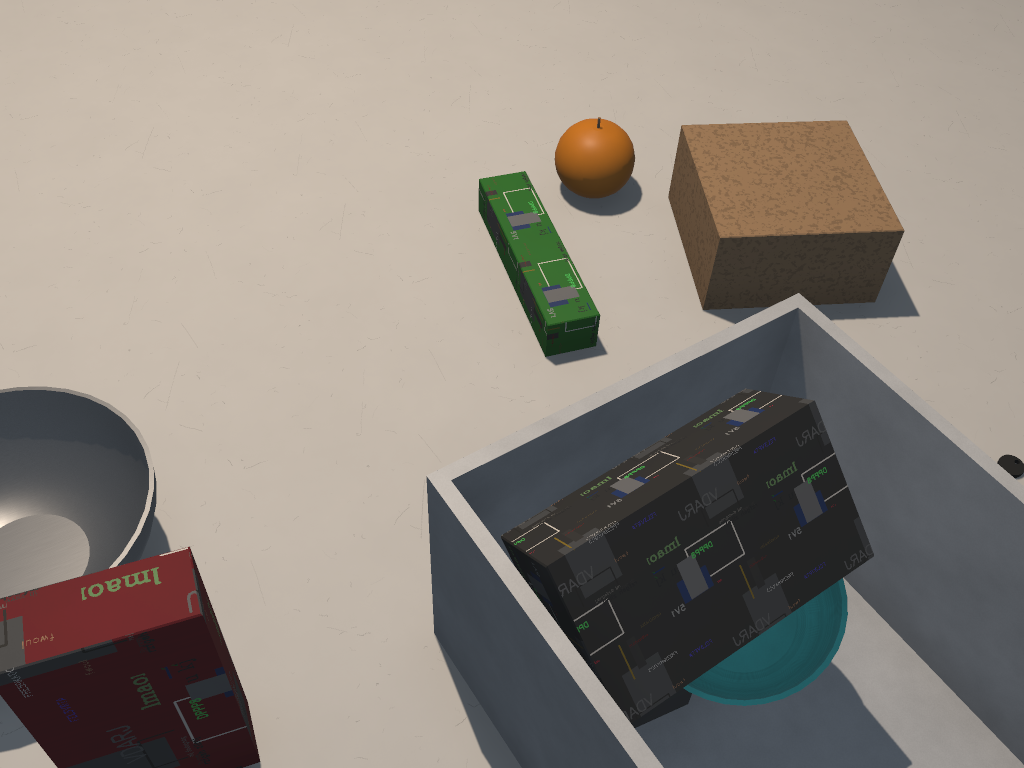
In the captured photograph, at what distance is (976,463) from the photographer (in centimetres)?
54.7

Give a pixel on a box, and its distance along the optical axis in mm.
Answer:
(694, 545), 507 mm

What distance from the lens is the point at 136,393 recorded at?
0.779 metres

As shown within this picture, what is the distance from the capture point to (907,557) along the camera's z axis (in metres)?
0.626

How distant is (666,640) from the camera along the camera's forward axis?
506 millimetres

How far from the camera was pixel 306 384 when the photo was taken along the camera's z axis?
791mm

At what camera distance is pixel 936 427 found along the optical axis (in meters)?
0.562

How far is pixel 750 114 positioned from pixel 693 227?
240mm

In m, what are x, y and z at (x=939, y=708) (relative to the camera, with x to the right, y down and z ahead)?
(0.261, 0.198, 0.632)

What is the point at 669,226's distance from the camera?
0.927 metres

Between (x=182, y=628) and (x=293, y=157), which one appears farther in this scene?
(x=293, y=157)

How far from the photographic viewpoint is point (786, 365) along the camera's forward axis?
652 mm

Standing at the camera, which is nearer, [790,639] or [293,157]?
[790,639]

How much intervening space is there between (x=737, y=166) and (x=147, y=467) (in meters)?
0.518

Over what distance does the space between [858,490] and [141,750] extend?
1.437 ft

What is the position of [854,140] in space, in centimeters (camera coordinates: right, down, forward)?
(29.3, -20.9, 88.7)

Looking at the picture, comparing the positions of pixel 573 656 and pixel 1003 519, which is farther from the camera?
pixel 1003 519

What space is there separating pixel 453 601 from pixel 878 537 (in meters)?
0.268
